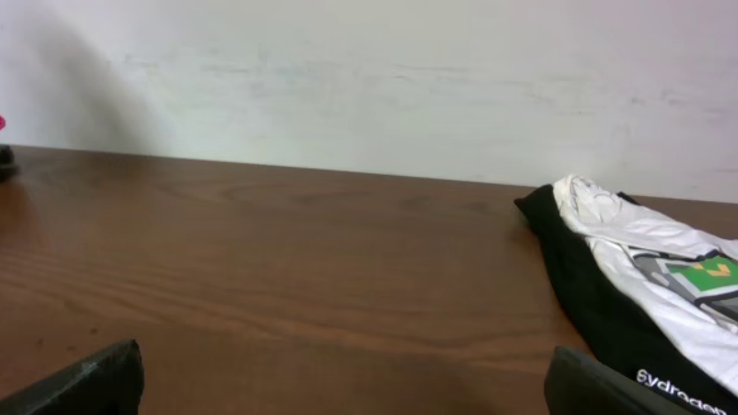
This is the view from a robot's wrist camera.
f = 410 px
fingertip-to-black cloth at x=628, y=342 lateral offset = Right by 8 in
forward distance from the jaw tips along the gripper's axis to the black cloth at x=628, y=342 = 7 in
